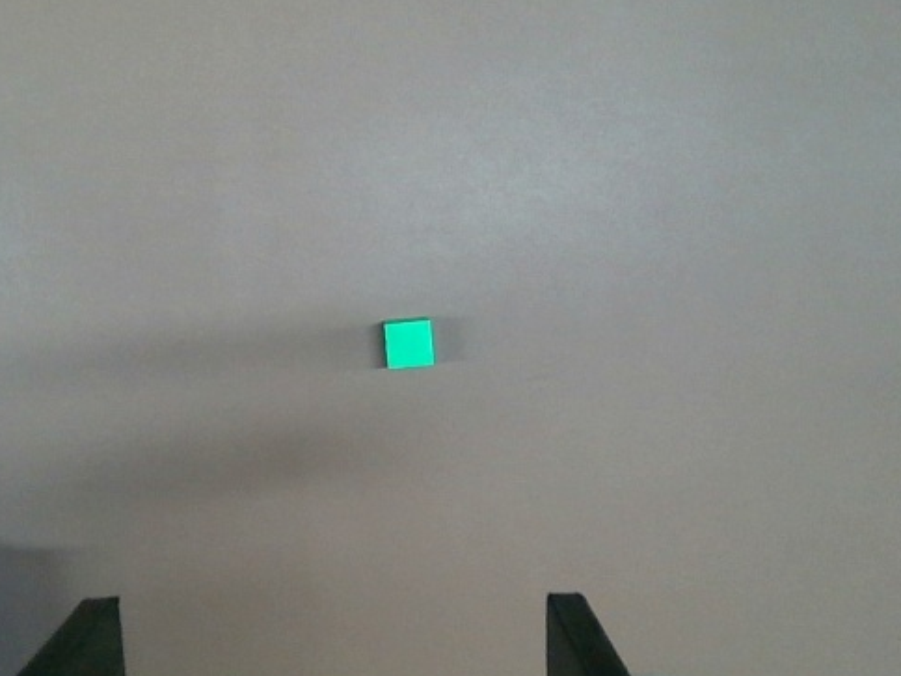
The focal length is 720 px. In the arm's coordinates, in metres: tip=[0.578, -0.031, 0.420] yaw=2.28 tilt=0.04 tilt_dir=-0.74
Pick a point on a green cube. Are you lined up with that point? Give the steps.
Green cube: at (408, 334)
Going straight down, the gripper lands at: (383, 356)
Gap right in the image ≈ 0.021 m
Gap up in the image ≈ 0.019 m
Image right, in the arm's axes = (cos(yaw), sin(yaw)) = (cos(2.28), sin(2.28)) = (-0.651, 0.759)
Image up, in the arm's axes = (-sin(yaw), cos(yaw)) = (-0.759, -0.651)
Move = gap right × image right + gap up × image up = 0.021 × (-0.651, 0.759) + 0.019 × (-0.759, -0.651) = (-0.028, 0.004) m
Target = tip + move = (0.578, -0.031) + (-0.028, 0.004) = (0.550, -0.027) m
Length of the move = √((-0.028)² + 0.004²) = 0.028 m
Lined up (within 0.02 m)? 0.028 ≥ 0.02, so no
